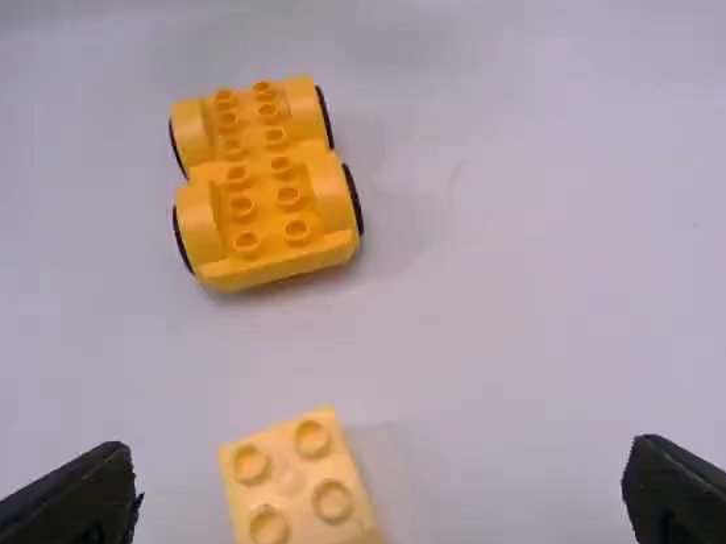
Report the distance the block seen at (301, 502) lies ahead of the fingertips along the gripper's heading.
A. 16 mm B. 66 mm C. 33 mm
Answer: A.
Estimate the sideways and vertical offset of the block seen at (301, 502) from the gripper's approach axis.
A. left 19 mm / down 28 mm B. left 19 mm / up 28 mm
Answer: A.
